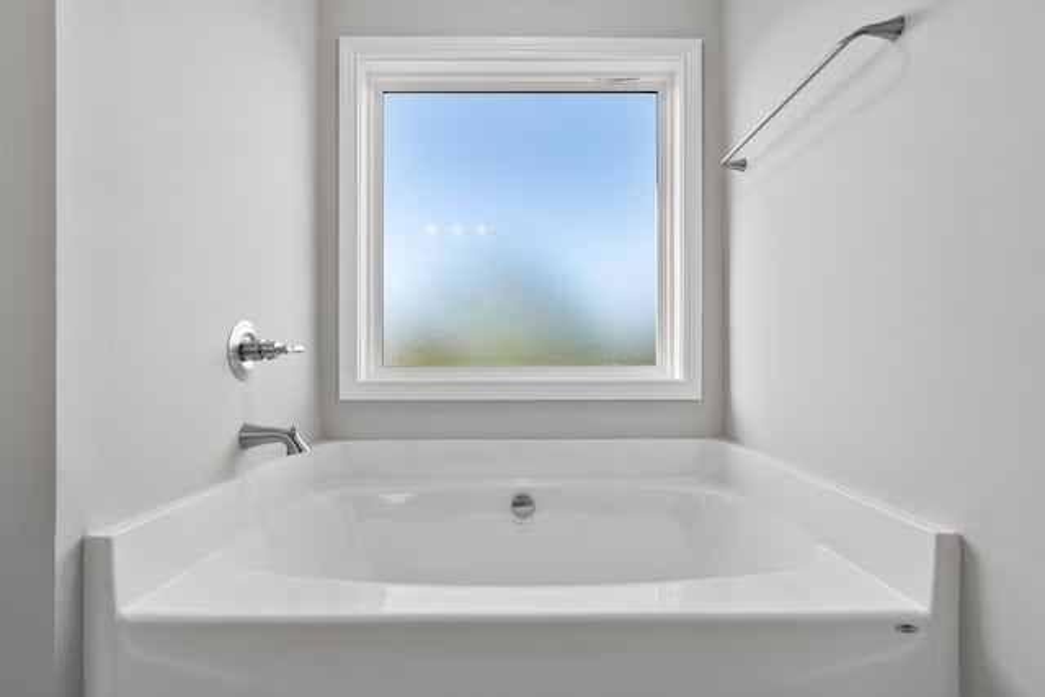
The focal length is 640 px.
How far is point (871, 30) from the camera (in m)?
1.003
